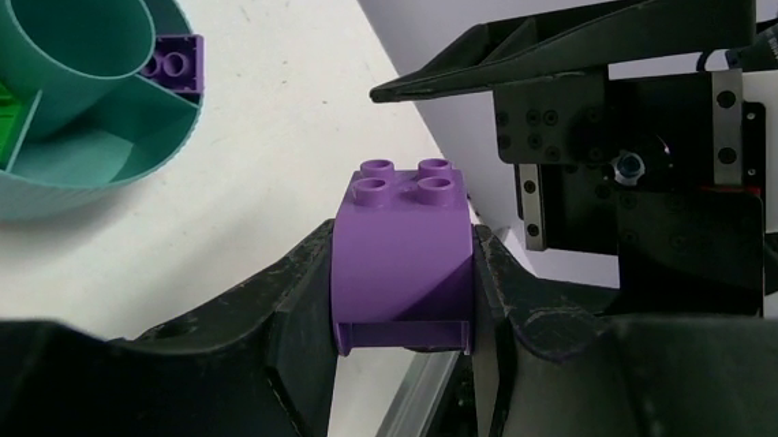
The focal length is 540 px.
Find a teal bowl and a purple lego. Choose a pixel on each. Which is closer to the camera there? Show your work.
Teal bowl: at (89, 127), depth ≈ 31.6 cm
Purple lego: at (401, 257), depth ≈ 12.1 cm
Compare the depths: 12.1 < 31.6
Closer to the camera: purple lego
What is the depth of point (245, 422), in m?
0.068
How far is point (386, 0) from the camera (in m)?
0.688
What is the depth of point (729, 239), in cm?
18.8
